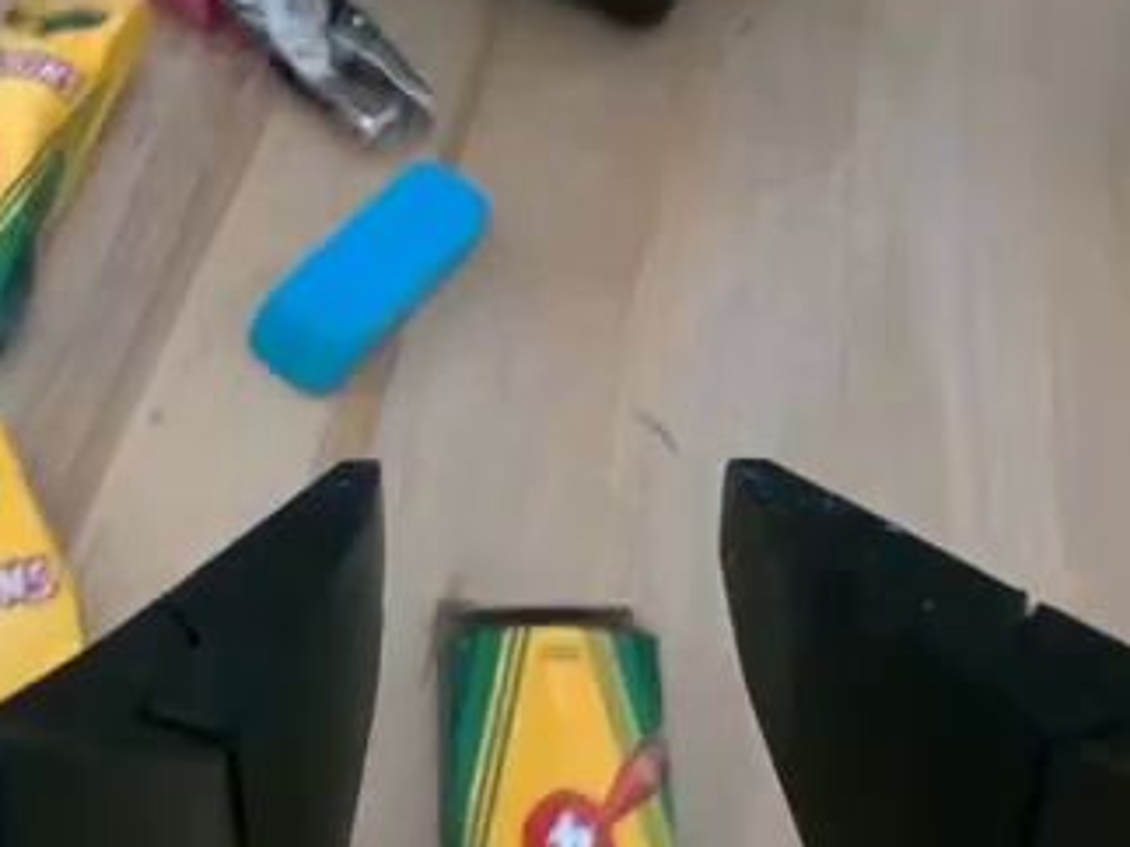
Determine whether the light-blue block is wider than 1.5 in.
No.
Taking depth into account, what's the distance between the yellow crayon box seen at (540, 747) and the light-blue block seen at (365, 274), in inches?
Estimated: 3.9 in.
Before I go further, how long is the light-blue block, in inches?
Around 2.4 in, longest side.
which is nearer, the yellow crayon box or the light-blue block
The yellow crayon box is the nearer one.
